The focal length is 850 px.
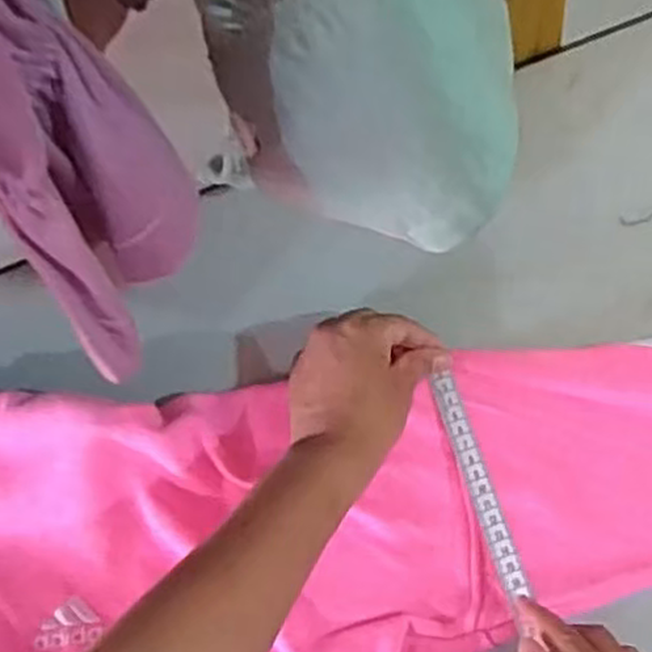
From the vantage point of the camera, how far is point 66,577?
0.51 meters

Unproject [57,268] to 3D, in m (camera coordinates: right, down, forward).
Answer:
(-0.067, -0.012, 0.243)

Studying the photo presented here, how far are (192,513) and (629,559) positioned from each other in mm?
265

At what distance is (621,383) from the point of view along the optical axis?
510 mm

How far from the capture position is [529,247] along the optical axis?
21.21 inches

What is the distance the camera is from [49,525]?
50.6 cm

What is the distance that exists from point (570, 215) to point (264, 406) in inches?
8.92

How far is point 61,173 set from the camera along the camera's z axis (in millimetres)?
250

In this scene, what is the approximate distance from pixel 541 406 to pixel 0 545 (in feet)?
1.06

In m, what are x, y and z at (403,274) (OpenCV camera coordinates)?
(0.050, -0.029, 0.539)

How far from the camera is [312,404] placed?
474mm

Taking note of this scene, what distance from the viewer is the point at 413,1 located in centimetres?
23.0

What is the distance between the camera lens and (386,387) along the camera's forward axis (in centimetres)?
47.4

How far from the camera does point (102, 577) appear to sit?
0.52 meters

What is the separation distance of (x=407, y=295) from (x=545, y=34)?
0.19 metres

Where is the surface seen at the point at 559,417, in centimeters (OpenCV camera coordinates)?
(14.4, 5.6, 51.0)
